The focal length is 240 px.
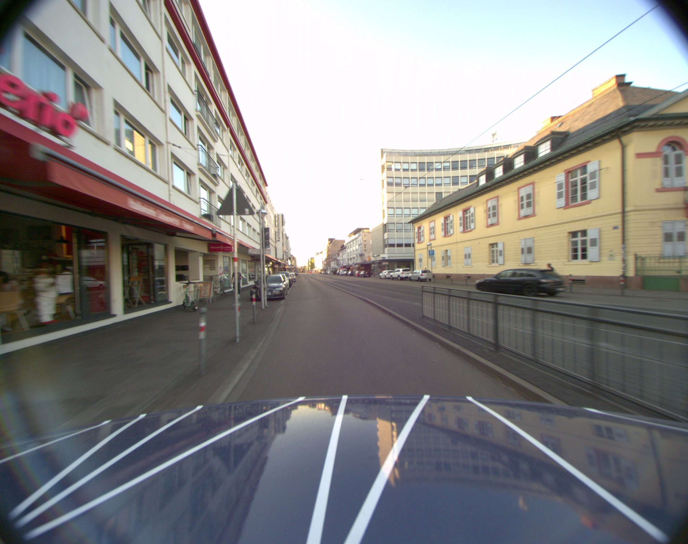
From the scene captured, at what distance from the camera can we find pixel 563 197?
54.0ft

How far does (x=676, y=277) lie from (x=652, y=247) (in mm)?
2120

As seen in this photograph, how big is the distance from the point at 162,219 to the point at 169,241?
243 inches

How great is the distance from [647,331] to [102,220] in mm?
13100

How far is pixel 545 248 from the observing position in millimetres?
17790

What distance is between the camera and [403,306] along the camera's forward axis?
9.93m

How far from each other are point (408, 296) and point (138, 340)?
1156 cm

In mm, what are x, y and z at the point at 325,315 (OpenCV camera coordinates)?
(-778, 1542, 9234)

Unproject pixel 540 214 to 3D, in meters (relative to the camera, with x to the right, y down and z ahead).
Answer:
(14.60, -4.51, 18.10)

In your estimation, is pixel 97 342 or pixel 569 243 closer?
pixel 97 342

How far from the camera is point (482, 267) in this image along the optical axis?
2407cm

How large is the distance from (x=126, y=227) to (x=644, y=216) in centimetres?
2346

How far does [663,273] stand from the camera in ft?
42.7

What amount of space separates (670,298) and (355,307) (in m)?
13.6

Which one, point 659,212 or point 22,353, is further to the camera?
point 659,212

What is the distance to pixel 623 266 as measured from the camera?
1345 centimetres

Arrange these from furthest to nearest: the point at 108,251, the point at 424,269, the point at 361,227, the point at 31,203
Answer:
the point at 361,227 → the point at 424,269 → the point at 108,251 → the point at 31,203

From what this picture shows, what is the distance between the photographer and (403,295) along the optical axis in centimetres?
1443

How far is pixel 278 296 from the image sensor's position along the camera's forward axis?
12984 mm

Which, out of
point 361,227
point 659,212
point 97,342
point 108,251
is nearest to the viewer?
point 97,342

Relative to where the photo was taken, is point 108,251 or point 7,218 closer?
point 7,218

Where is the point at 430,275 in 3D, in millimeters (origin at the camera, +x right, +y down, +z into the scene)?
(10078, 119, 28721)

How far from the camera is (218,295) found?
615 inches
